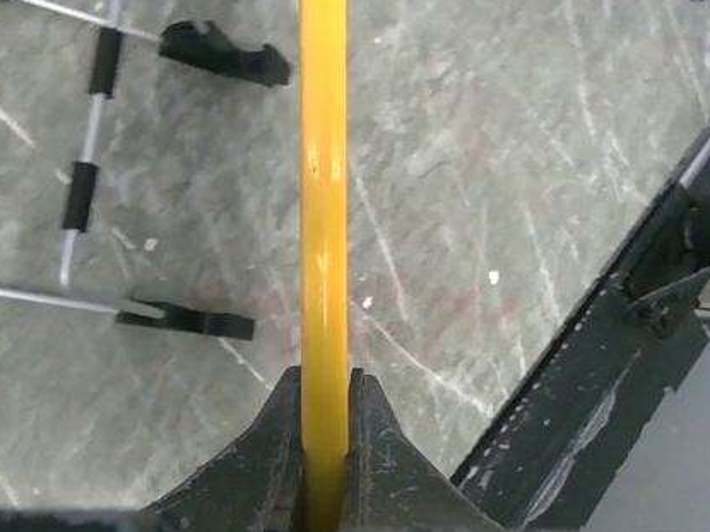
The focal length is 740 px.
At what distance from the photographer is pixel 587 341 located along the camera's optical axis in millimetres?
573

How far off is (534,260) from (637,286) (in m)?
0.106

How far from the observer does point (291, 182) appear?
459mm

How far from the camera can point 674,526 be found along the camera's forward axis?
0.619 meters

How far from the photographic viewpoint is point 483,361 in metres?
0.527

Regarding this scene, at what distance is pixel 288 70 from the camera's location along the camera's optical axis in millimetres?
439

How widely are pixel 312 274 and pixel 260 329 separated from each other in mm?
352

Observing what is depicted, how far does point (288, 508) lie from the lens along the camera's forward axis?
80mm

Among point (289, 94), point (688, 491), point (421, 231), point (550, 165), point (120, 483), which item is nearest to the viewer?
point (120, 483)

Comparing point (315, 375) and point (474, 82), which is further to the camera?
point (474, 82)

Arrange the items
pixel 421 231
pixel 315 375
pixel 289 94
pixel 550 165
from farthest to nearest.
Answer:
pixel 550 165
pixel 421 231
pixel 289 94
pixel 315 375

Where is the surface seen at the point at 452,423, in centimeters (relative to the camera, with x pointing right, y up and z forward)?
(6.9, -11.0, 51.1)

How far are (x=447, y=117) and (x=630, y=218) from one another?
0.196m

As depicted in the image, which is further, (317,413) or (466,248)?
(466,248)

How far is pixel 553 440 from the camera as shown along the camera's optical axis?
553mm

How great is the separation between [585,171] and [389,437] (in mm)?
520

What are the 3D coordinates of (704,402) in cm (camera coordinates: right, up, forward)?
(31.1, -12.2, 64.2)

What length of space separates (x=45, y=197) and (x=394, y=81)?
0.234 meters

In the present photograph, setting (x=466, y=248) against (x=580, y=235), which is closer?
(x=466, y=248)

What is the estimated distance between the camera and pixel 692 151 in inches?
25.55

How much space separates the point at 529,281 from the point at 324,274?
1.547 feet

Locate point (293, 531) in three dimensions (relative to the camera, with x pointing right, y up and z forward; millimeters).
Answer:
(-6, -26, 72)

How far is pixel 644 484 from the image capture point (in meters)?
0.600
